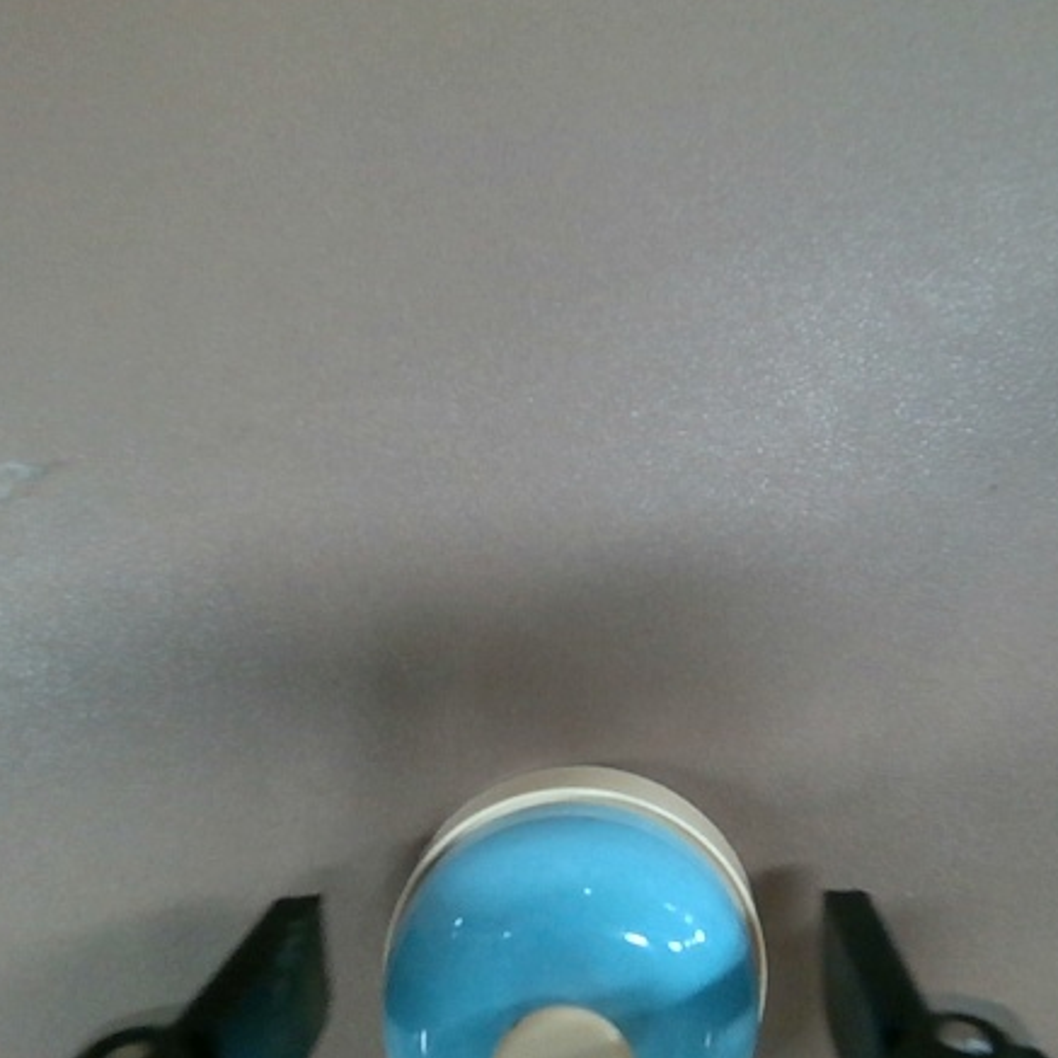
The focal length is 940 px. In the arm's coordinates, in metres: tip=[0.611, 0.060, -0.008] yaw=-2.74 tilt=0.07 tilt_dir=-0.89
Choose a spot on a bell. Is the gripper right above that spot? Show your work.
Bell: at (575, 962)
Going straight down, the gripper lands at: (573, 918)
Gap right in the picture ≈ 0.003 m
Gap up in the picture ≈ 0.011 m (measured in the arm's xy plane; from this camera angle, the point appears below the landing spot)
Picture right, in the arm's axes = (cos(yaw), sin(yaw)) = (cos(-2.74), sin(-2.74)) = (-0.920, -0.391)
Picture up, in the arm's axes = (-sin(yaw), cos(yaw)) = (0.391, -0.920)
Move = gap right * picture right + gap up * picture up = 0.003 * (-0.920, -0.391) + 0.011 * (0.391, -0.920) = (0.002, -0.011) m
Target = tip + move = (0.611, 0.060) + (0.002, -0.011) = (0.613, 0.049) m
Distance to move = sqrt(0.002^2 + (-0.011)^2) = 0.011 m
Lined up (within 0.02 m)? 0.011 < 0.02, so yes
